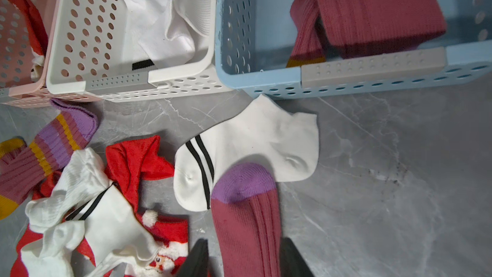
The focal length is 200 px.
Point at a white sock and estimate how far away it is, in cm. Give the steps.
Position in the image: (267, 136)
Edges: (175, 170), (317, 126)
Size in pixels = √((317 - 175)² + (170 - 126)²) = 149 px
Actual size ≈ 16.7 cm
Depth = focal length × actual size / size in pixels = 200 × 16.7 / 149 = 22.4 cm
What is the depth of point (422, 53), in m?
0.12
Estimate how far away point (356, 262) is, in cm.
18.3
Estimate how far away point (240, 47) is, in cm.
20.0
